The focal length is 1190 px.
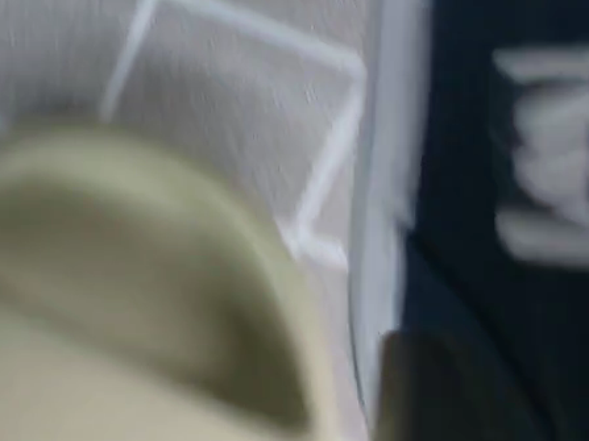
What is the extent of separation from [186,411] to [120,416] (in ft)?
0.043

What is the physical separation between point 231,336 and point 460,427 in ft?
0.411

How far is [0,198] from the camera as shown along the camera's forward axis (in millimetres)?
213

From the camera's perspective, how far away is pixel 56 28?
24.1cm

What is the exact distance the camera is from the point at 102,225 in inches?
8.55

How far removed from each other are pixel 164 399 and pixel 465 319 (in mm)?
107

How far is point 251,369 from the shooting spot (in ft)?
0.738

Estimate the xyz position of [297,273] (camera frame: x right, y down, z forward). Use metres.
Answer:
(0.000, 0.010, 0.235)

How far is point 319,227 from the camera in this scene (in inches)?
10.22

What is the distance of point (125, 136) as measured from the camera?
22.4 centimetres

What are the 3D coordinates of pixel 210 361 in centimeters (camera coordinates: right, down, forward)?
(-1.5, 2.5, 21.8)

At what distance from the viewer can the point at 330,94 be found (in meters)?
0.258

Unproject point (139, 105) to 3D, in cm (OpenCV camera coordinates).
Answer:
(-3.2, -2.4, 24.7)

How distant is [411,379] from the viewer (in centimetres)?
11.2

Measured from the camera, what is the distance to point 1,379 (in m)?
0.190
